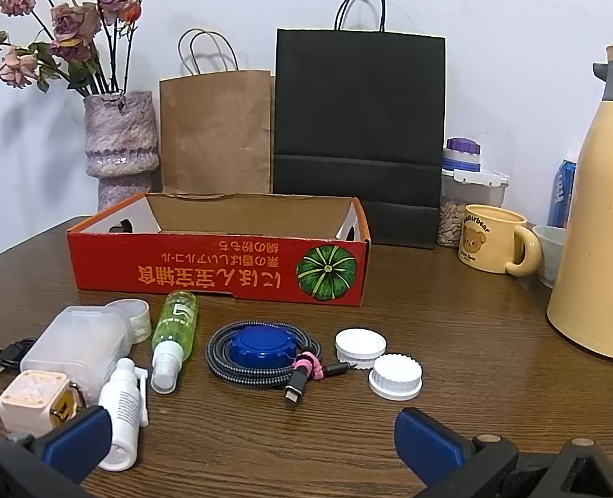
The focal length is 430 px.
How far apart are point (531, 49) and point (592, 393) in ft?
2.005

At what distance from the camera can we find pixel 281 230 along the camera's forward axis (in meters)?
0.655

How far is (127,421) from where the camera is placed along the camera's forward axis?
0.222 metres

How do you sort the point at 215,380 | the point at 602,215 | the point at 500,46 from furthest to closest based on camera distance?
the point at 500,46 > the point at 602,215 > the point at 215,380

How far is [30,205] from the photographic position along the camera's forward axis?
2.810 ft

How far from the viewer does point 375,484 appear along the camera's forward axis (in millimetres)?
218

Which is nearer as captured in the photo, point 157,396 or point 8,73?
point 157,396

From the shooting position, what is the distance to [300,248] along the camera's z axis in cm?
42.4

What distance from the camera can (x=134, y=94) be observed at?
25.85 inches

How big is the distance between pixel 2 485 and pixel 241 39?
776 millimetres

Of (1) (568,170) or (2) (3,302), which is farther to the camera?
(1) (568,170)

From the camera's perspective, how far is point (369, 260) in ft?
1.938

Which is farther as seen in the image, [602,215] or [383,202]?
[383,202]

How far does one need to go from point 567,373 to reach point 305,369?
248 millimetres

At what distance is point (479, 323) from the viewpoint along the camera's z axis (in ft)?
1.382

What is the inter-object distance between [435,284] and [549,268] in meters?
0.170

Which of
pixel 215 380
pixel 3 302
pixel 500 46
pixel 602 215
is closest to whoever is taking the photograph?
pixel 215 380

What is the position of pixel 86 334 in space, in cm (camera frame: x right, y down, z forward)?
(-16.4, 6.1, 29.0)

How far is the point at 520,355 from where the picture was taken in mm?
364

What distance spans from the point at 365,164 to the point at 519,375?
39.6cm

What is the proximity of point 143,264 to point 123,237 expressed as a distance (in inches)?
1.45

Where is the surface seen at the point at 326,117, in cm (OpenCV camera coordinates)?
(3.3, -19.7, 62.9)

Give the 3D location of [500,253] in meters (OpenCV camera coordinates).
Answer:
(0.269, 0.000, 0.561)
